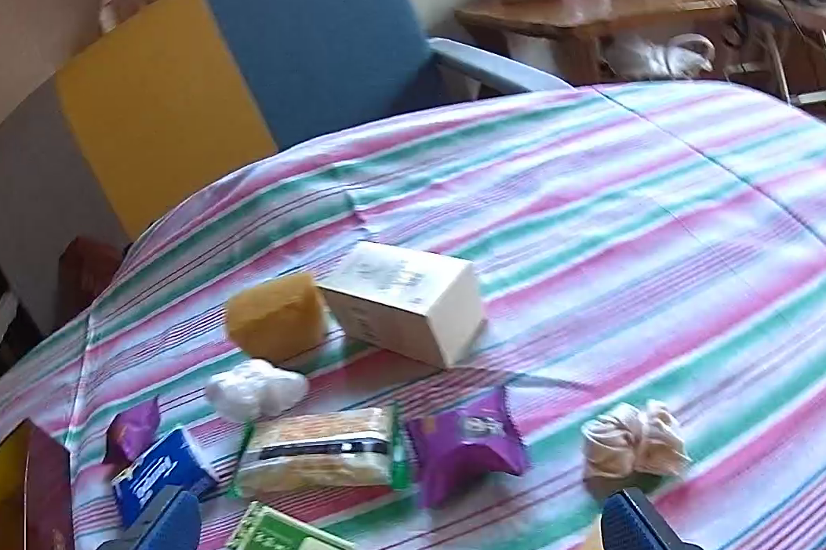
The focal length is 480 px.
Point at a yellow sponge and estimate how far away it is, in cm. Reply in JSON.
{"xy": [275, 320], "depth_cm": 32.8}
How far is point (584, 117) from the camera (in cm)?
47.1
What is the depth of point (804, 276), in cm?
25.2
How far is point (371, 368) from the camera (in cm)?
33.1
